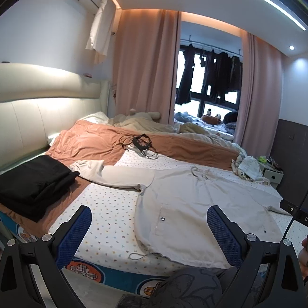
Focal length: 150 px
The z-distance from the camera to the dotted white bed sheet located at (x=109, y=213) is 46 cm.
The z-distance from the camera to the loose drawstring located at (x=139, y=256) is 32 cm.
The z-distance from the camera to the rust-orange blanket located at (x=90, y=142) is 96 cm.
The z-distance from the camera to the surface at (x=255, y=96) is 154 cm.
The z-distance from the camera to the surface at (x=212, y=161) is 116 cm.
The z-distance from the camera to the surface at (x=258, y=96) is 154 cm.
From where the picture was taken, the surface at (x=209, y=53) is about 193 cm away.
